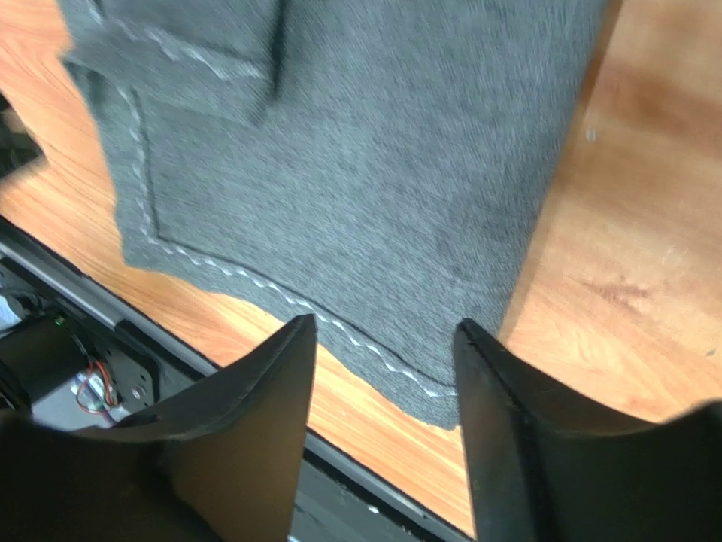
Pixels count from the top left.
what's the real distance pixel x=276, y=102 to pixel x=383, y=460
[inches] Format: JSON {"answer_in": 8.7}
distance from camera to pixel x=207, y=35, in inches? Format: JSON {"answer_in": 8.4}
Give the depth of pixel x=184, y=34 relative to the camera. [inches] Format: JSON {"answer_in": 8.7}
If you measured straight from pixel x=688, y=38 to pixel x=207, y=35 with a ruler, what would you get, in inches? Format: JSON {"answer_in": 7.3}
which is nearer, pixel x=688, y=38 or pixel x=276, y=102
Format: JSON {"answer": "pixel x=688, y=38"}
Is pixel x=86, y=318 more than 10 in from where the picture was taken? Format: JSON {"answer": true}
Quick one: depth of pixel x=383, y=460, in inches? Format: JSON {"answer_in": 12.1}
